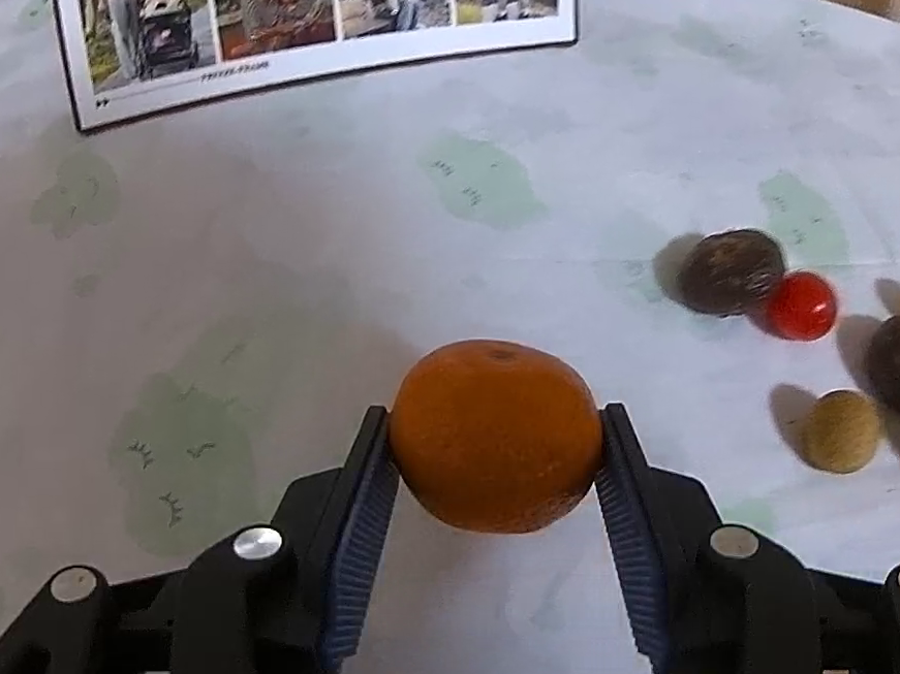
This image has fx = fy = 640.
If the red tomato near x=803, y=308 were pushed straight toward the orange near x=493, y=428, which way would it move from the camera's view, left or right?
Left
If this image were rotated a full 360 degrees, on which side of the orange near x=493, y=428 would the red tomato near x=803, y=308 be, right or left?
Right
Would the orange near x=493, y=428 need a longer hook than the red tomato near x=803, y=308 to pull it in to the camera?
No
